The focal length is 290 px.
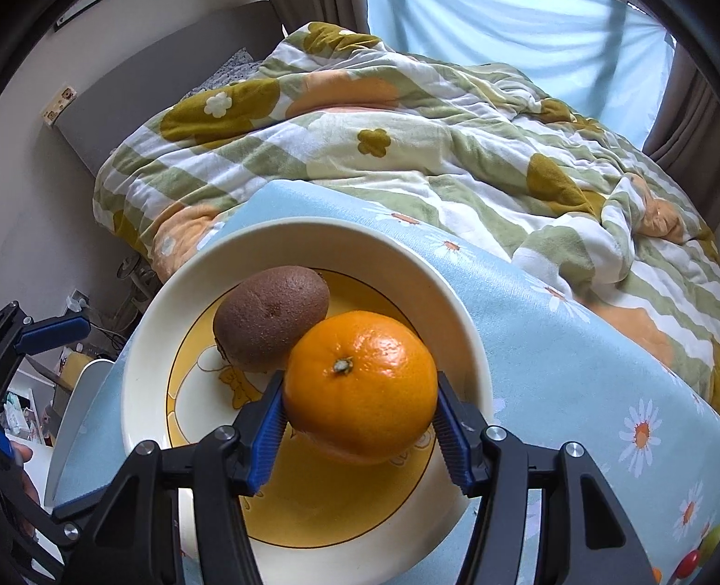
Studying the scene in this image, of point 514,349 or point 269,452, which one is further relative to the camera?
point 514,349

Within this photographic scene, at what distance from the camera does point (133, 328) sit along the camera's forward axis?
39.55 inches

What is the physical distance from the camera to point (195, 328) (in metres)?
0.16

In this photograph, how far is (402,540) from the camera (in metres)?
0.08

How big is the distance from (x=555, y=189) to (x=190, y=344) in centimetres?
56.4

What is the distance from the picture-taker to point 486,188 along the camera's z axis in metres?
0.45

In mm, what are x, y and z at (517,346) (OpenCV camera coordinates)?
(91, 30, 145)

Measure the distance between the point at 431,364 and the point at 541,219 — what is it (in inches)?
17.23

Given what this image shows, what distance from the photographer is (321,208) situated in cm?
21.3

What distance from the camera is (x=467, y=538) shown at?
0.320 feet

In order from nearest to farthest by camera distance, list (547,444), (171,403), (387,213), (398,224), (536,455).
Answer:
1. (536,455)
2. (547,444)
3. (171,403)
4. (398,224)
5. (387,213)

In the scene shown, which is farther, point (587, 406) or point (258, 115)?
point (258, 115)

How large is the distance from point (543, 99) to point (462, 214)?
2.220 ft

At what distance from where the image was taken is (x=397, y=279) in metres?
0.14

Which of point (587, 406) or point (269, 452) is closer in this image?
point (269, 452)

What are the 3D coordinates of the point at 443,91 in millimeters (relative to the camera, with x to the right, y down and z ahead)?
(204, -498, 550)

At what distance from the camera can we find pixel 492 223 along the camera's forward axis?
15.62 inches

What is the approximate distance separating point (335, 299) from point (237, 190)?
48.7 centimetres

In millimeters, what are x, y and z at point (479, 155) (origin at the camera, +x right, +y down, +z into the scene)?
(222, -257, 453)

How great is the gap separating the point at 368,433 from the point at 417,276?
79 mm

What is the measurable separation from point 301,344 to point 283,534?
10.5cm

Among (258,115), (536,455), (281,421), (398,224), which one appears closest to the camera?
(536,455)

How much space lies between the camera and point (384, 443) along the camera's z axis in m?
0.08
